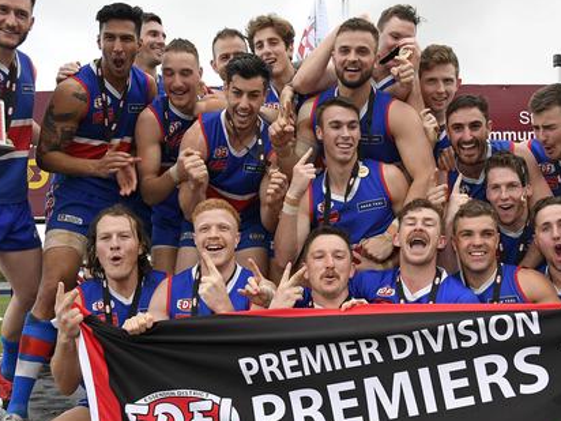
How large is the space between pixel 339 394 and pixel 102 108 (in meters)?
2.68

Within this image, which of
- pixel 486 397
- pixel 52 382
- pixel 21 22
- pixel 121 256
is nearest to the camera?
pixel 486 397

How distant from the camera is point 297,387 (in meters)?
3.45

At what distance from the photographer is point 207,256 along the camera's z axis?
3.87 m

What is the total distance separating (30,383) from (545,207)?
3177 mm

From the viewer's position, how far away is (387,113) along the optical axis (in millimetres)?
4700

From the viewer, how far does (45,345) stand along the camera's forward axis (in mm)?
4590

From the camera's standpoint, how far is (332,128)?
439 centimetres

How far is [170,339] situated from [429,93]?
2.62m

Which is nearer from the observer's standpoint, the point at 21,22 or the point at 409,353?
the point at 409,353

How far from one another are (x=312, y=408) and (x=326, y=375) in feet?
0.53

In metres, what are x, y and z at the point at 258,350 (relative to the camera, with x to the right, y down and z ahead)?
(-0.11, 0.66, 3.47)

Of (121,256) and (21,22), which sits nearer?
(121,256)

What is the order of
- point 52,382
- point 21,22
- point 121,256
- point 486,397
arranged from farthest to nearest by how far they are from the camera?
1. point 52,382
2. point 21,22
3. point 121,256
4. point 486,397

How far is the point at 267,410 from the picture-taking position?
3.43 metres

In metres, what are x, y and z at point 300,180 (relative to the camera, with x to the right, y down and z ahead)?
(0.11, -0.17, 4.15)

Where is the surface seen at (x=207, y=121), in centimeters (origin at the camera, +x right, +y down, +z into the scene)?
(-48, -58, 484)

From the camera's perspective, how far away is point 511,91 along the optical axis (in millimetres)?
10285

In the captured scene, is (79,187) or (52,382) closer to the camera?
(79,187)

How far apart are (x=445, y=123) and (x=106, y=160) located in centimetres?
225

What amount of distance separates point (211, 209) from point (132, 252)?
0.48 metres

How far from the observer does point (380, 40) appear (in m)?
5.23

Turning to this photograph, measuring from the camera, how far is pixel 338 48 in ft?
15.3
